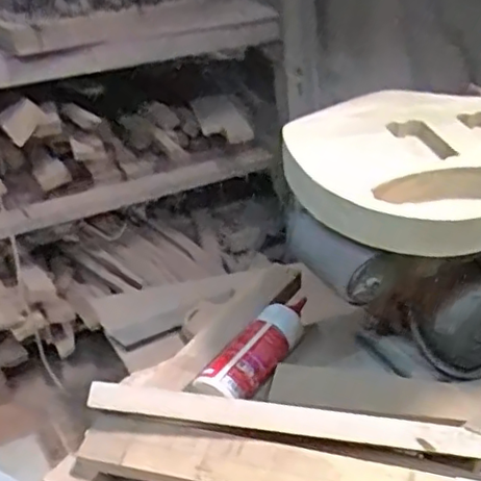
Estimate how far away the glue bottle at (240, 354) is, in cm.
88.3
